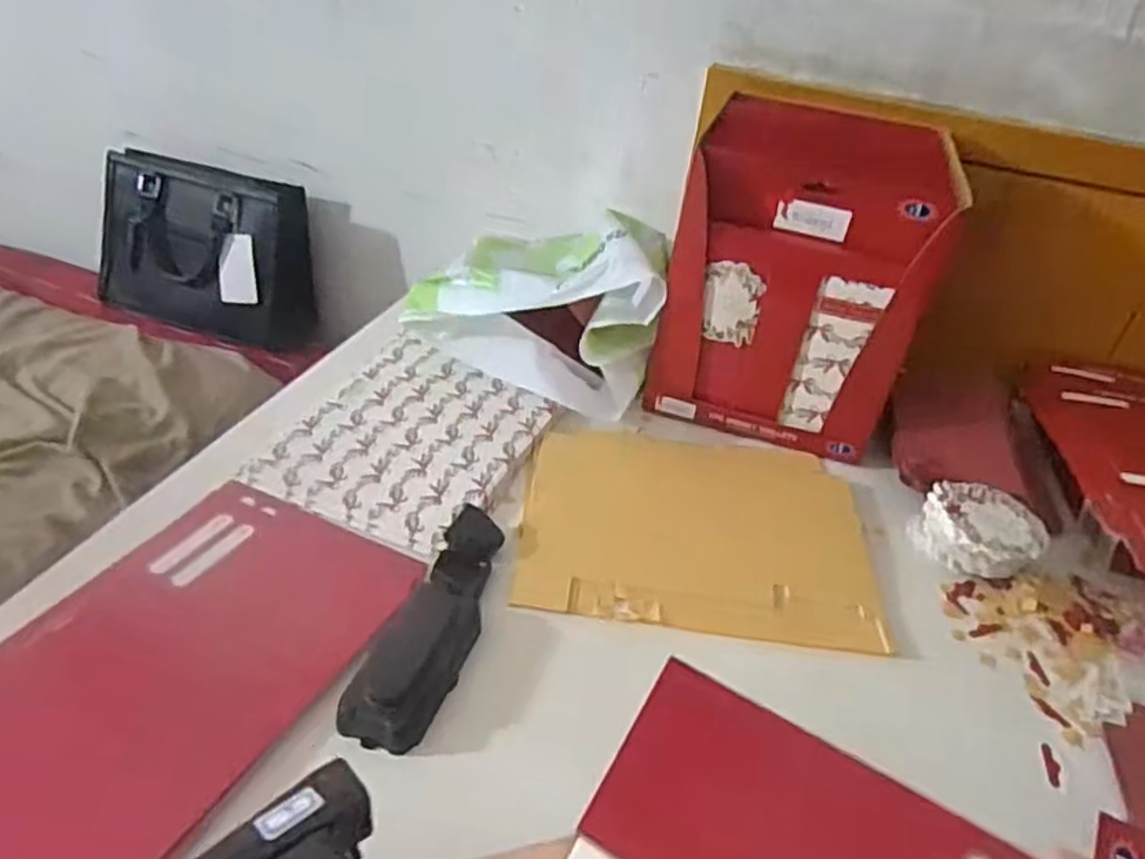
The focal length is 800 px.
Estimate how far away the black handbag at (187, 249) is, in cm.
102.1
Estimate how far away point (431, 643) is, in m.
0.497
